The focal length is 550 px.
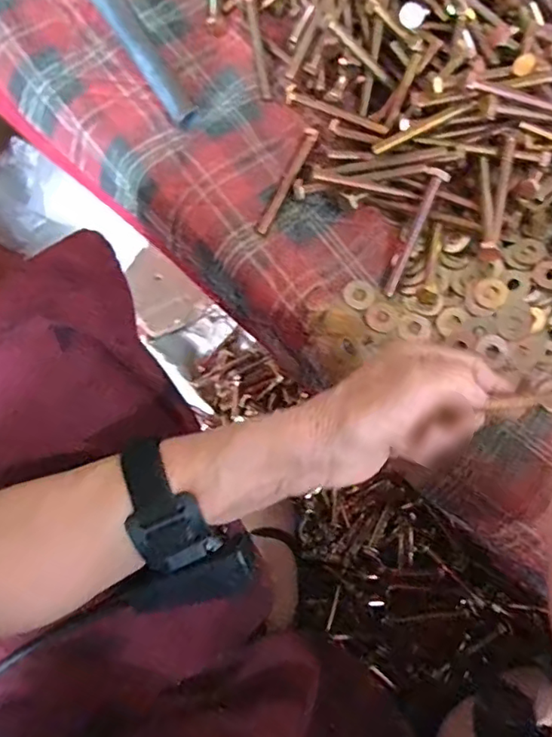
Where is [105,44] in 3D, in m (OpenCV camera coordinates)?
(-0.148, -0.286, 0.510)

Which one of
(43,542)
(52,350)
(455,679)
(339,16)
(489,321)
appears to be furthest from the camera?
(455,679)

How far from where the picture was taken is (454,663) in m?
0.62

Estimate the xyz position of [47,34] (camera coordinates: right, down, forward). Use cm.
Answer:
(-19.6, -29.2, 51.3)

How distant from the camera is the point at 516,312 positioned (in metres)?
0.39

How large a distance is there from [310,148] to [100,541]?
0.35 m

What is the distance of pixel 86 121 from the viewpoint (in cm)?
48.9

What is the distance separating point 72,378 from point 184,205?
0.19 m

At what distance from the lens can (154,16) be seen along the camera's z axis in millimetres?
513

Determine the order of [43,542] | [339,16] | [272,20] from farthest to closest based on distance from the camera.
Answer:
[272,20] > [339,16] > [43,542]

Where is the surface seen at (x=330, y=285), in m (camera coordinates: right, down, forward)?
(0.044, -0.064, 0.422)

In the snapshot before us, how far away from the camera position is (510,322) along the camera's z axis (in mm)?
388

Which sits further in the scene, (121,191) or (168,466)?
(121,191)

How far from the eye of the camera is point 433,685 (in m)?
0.61

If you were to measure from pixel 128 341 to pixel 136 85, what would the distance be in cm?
26.0

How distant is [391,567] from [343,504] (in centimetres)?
9.7

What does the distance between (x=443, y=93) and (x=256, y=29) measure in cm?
18.8

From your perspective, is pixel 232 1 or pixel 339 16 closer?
pixel 339 16

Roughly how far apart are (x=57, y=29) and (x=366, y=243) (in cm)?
33.8

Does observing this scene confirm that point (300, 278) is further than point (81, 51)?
No

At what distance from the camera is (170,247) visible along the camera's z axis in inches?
19.32

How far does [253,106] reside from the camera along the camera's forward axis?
0.48 m

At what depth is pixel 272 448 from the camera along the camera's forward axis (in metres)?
0.28
